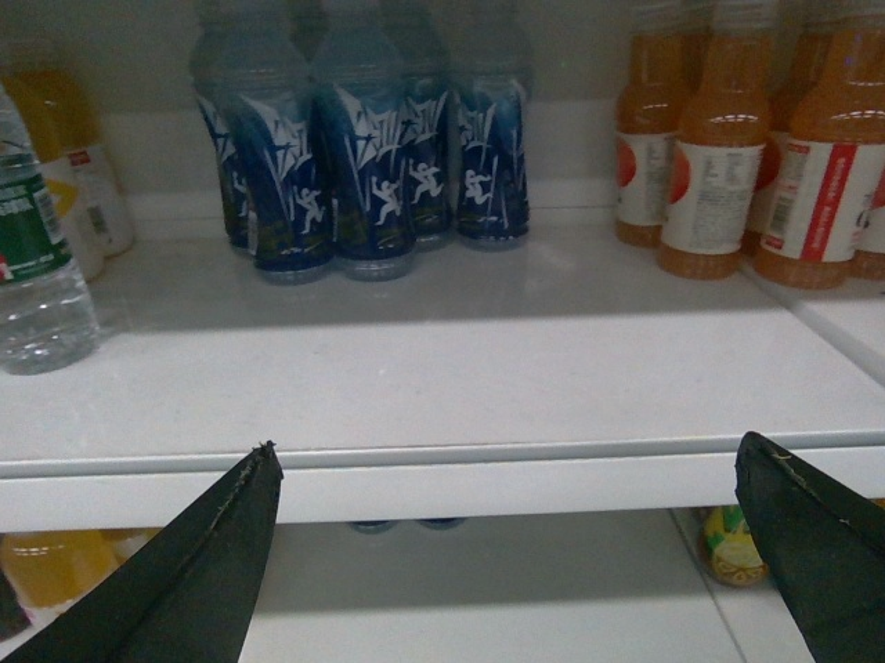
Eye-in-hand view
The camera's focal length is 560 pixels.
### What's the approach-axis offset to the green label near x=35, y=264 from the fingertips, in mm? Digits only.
228

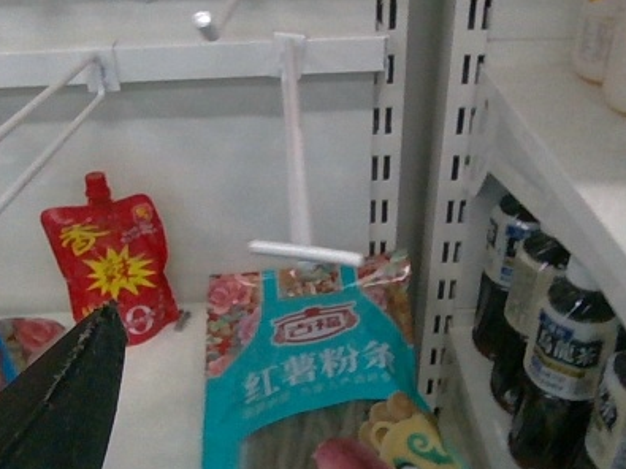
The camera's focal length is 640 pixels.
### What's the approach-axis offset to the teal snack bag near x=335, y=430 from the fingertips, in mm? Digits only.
224

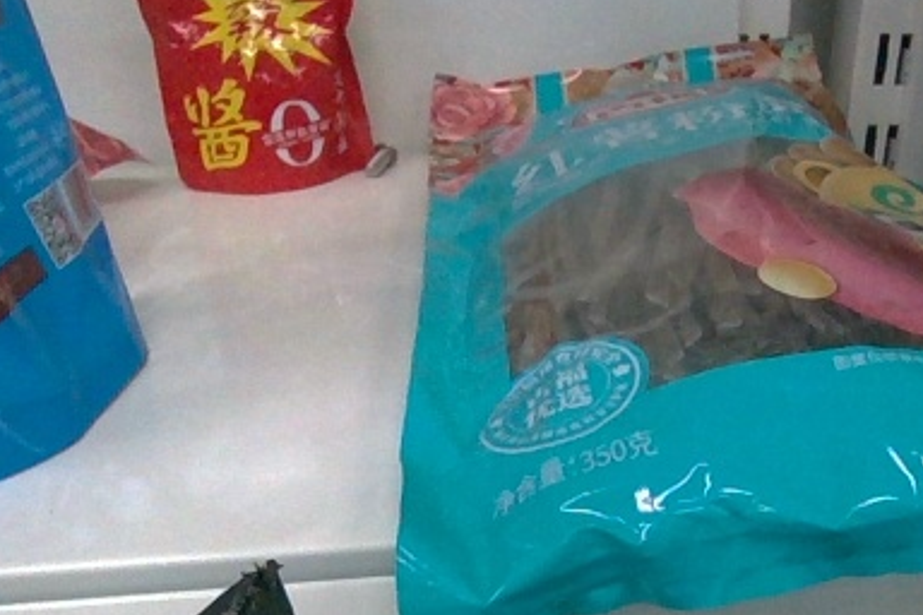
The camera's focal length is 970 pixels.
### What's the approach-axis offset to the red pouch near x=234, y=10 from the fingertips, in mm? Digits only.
376

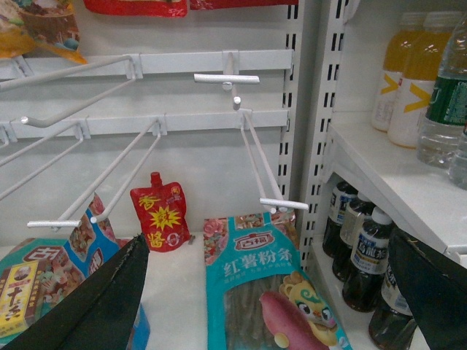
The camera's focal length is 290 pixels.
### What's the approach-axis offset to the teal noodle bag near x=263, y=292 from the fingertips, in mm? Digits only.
227

